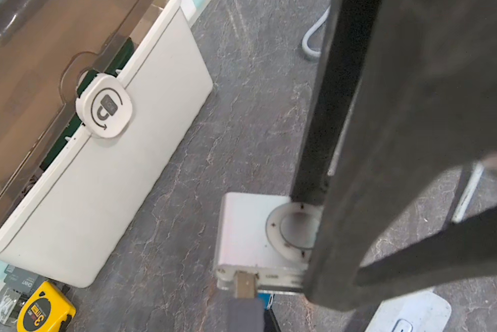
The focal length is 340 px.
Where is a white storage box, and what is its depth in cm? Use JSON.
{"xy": [61, 233], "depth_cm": 33.6}
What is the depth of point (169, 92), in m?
0.41
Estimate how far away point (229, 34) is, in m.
0.54
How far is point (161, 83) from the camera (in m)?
0.39
